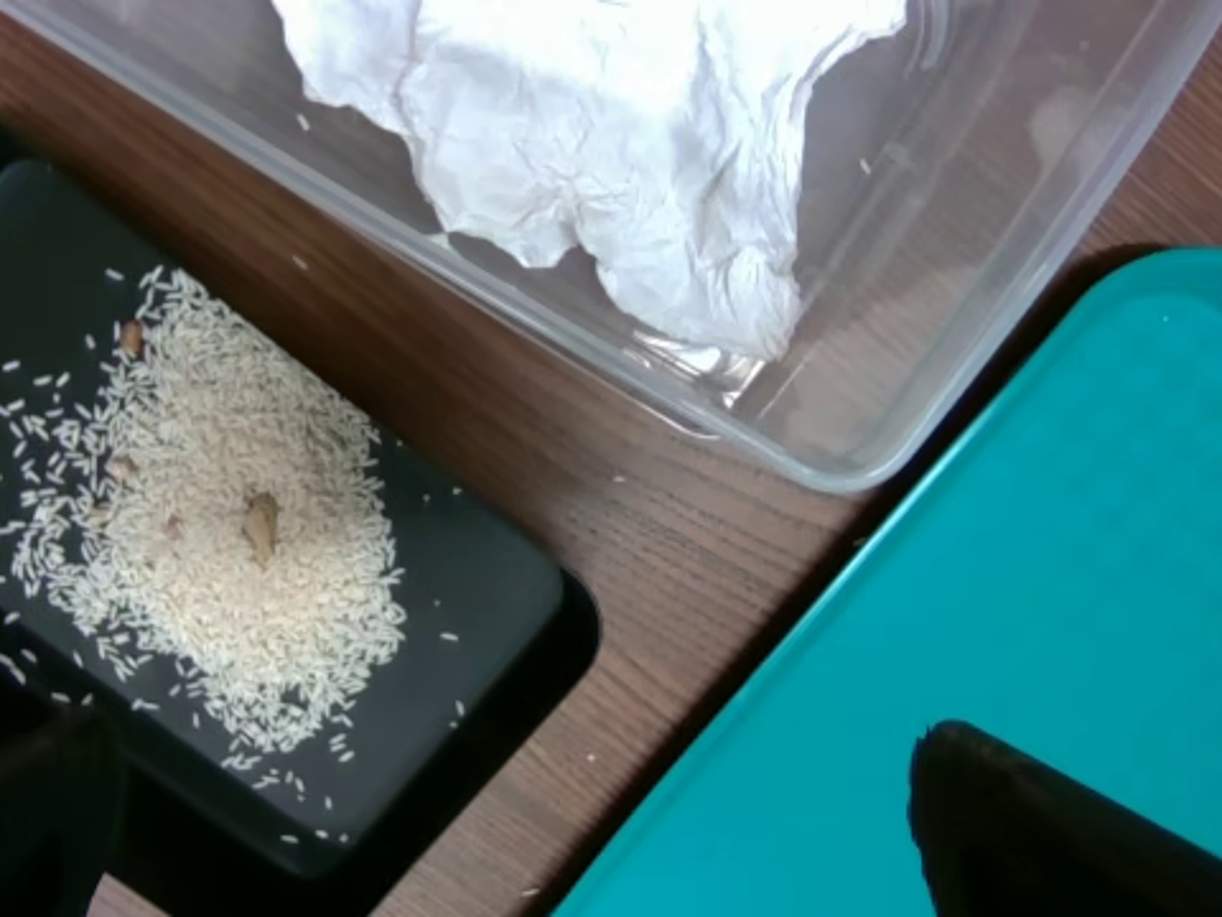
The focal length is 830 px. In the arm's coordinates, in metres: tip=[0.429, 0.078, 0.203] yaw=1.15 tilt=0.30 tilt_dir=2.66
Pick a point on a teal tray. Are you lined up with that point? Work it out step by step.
Teal tray: pixel (1083, 599)
Going straight down, the gripper lands at: (512, 467)
Offset right in the image ≈ 0.215 m
Offset up in the image ≈ -0.049 m
Image right, in the arm's axes = (cos(yaw), sin(yaw)) = (cos(1.15), sin(1.15)) = (0.408, 0.913)
Image up, in the arm's axes = (-sin(yaw), cos(yaw)) = (-0.913, 0.408)
Move = offset right × image right + offset up × image up = 0.215 × (0.408, 0.913) + (-0.049) × (-0.913, 0.408) = (0.132, 0.176) m
Goal = tip + move = (0.429, 0.078) + (0.132, 0.176) = (0.561, 0.254) m
Distance to move = √(0.132² + 0.176²) = 0.220 m
Lined up (within 0.02 m)? 0.220 ≥ 0.02, so no
